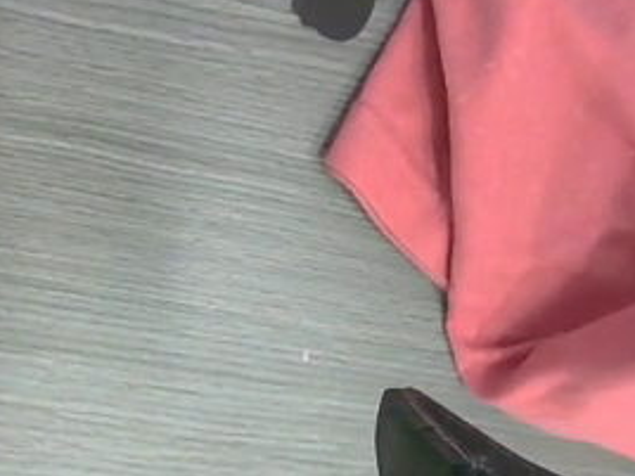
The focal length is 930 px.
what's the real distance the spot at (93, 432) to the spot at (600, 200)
17.4 centimetres
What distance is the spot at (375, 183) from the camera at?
28.4 centimetres
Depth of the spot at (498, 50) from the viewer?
28.1 centimetres
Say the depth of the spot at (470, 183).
29.0 centimetres
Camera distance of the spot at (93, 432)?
28.1 centimetres
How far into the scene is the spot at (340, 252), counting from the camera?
30.2 centimetres
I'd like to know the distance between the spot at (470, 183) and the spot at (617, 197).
5.0 centimetres
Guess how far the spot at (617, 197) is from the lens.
30.6 centimetres
